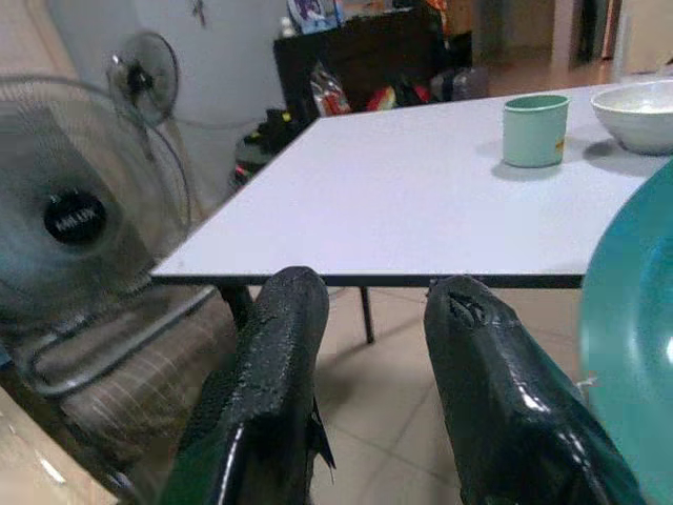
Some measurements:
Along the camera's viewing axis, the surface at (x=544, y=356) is 66 mm out.
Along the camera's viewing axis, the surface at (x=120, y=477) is 791 mm out.
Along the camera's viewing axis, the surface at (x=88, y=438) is 745 mm out.
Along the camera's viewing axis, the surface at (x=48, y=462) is 291 mm out.
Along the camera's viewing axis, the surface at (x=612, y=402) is 223 mm out.
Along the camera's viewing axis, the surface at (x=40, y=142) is 722 mm out.
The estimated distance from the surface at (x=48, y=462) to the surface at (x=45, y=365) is 695 mm.
